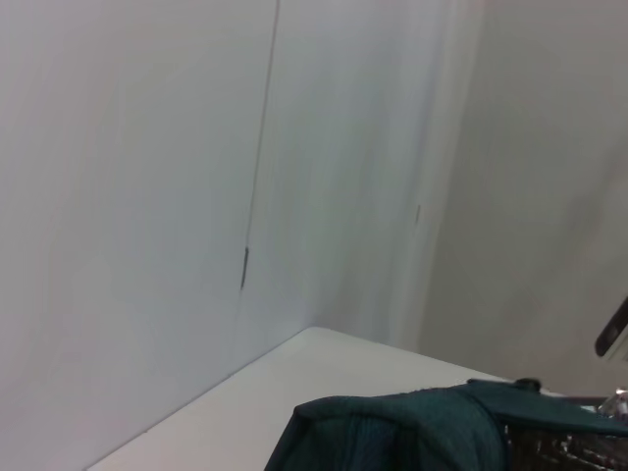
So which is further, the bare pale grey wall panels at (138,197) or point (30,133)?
the bare pale grey wall panels at (138,197)
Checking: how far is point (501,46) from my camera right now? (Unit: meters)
1.458 metres
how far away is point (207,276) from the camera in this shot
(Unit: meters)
0.530 metres
